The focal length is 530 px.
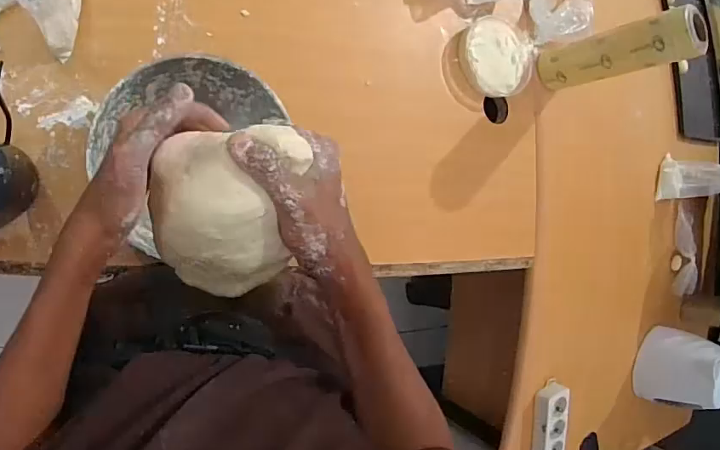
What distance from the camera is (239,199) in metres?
0.36

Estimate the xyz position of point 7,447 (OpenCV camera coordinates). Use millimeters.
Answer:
(-222, 160, 271)

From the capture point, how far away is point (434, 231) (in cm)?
72.7

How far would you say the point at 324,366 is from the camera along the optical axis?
0.43 meters

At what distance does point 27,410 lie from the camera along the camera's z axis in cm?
28.4

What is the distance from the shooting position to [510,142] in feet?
2.57

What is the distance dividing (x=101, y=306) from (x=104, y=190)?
160 mm

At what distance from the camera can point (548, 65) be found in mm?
788

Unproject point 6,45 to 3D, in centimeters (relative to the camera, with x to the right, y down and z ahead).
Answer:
(-40.8, -21.6, 49.0)

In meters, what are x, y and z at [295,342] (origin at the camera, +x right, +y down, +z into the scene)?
(-0.051, 0.100, 0.436)

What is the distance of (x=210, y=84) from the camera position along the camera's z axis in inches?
22.42

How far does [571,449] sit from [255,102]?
2.885 ft

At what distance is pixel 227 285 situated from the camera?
15.98 inches

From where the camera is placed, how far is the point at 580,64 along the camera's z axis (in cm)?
73.3
